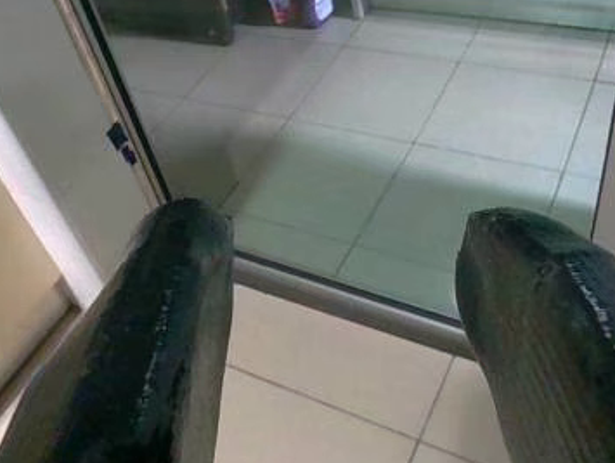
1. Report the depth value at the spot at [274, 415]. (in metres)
about 0.924 metres
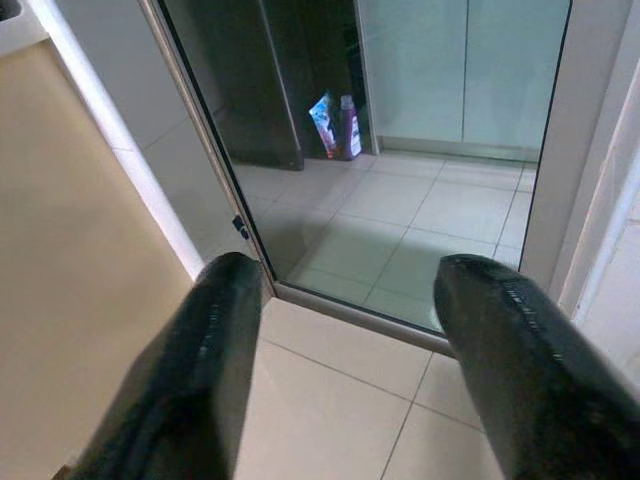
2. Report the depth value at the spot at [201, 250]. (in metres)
about 0.885 metres
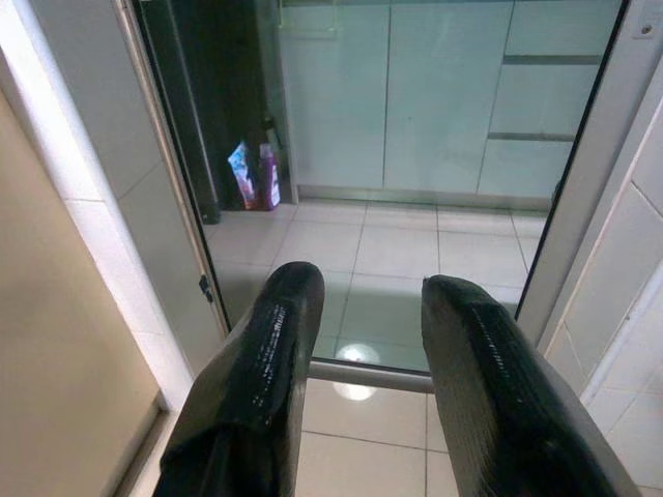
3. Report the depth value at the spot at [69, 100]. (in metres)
about 0.494 metres
